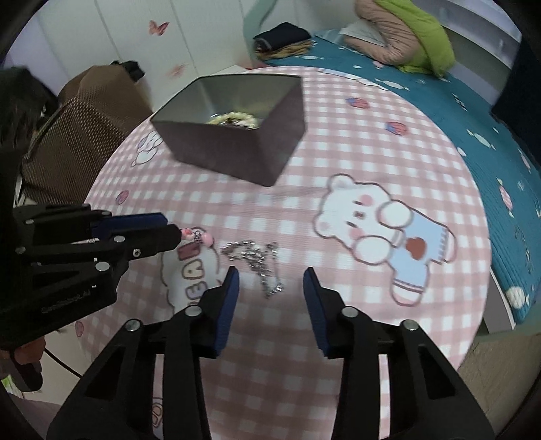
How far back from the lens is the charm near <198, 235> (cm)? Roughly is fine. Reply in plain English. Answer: It's roughly 18 centimetres from the lens.
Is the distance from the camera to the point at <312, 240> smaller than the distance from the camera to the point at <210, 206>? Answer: Yes
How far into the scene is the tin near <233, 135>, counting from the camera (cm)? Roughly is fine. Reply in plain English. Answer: Depth: 15 centimetres.
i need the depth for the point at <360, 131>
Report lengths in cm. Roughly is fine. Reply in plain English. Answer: 21 centimetres from the camera.
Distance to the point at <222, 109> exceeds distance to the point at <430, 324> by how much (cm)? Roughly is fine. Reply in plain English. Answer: The gap is 15 centimetres.
